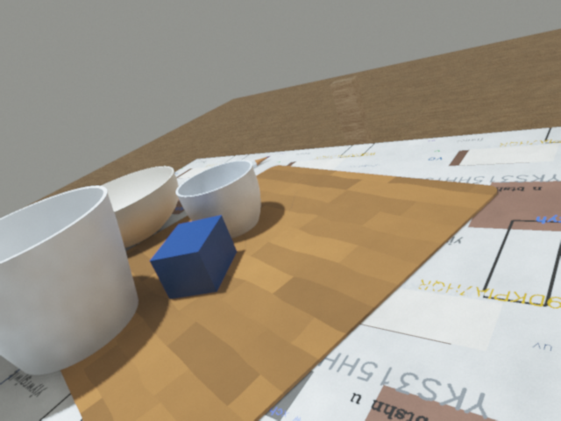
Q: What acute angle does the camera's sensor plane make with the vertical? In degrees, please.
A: 23 degrees
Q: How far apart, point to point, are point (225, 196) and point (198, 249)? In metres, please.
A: 0.074m
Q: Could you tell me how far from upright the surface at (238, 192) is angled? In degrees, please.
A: 2 degrees
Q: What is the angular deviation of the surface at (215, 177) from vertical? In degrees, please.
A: 2 degrees
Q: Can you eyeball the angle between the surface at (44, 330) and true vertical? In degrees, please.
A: 12 degrees
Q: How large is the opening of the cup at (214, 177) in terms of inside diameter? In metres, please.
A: 0.074m
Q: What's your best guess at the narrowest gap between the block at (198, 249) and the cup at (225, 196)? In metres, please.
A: 0.014m
